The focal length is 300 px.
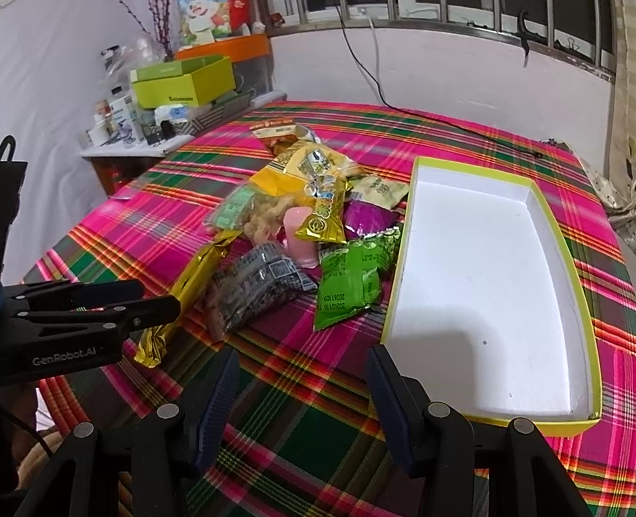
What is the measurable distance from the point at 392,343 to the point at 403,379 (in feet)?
0.329

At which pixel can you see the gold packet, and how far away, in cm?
(194,289), 22.2 cm

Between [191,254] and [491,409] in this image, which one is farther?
[191,254]

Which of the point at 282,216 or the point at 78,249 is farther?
the point at 78,249

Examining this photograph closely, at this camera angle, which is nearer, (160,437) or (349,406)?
(160,437)

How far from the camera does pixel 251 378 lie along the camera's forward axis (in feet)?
0.607

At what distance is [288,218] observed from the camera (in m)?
0.242

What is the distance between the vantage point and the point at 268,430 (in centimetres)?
15.7

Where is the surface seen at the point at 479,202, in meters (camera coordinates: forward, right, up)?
(0.301, 0.183, 0.065)

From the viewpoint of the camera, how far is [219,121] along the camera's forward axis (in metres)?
0.684

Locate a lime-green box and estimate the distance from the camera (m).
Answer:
(184, 82), 0.569 m

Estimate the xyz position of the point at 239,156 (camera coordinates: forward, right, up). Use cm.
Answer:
(45.7, -12.5, 16.8)

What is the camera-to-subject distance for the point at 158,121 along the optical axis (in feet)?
2.086

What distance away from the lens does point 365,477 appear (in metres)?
0.132

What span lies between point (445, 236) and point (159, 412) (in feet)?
0.867

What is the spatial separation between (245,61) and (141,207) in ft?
2.089

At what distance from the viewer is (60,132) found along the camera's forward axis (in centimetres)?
78.6

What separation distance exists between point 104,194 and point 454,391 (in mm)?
1396

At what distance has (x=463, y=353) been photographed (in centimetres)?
17.8

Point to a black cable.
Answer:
[379, 86]
